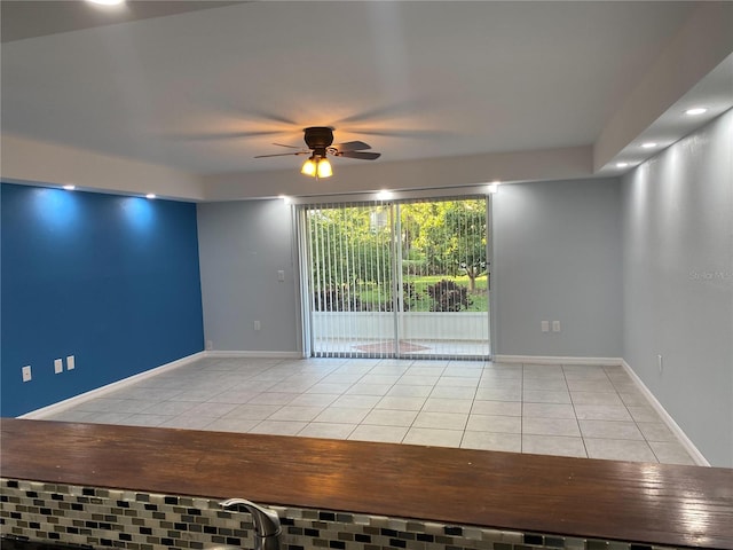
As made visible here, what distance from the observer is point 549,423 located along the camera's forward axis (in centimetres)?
389

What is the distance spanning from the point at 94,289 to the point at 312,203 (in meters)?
2.69

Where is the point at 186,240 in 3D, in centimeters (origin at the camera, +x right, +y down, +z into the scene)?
(-239, -46, 655)

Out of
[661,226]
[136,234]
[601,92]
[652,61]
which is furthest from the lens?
[136,234]

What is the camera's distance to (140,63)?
2.42m

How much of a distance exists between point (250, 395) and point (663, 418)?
11.9ft

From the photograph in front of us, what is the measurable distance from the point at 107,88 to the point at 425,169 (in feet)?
11.4

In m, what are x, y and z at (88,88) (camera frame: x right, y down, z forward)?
(-1.55, -1.04, 2.76)

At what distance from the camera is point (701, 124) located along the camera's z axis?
9.19 ft

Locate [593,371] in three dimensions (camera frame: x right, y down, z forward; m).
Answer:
(2.45, 1.04, 5.32)

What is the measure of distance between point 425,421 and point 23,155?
3901 millimetres

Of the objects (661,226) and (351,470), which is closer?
(351,470)

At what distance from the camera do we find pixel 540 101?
331 centimetres

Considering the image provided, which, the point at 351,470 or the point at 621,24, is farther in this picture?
the point at 621,24

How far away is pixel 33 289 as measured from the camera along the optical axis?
14.5 feet

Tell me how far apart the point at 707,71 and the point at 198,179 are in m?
5.47

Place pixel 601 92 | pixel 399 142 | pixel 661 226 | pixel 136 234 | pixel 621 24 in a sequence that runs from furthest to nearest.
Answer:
pixel 136 234
pixel 399 142
pixel 661 226
pixel 601 92
pixel 621 24

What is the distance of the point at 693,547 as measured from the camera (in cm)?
80

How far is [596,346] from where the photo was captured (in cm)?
560

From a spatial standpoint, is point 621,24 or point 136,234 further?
point 136,234

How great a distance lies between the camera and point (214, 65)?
2475mm

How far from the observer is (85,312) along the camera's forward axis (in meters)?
4.95

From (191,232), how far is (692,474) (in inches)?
255
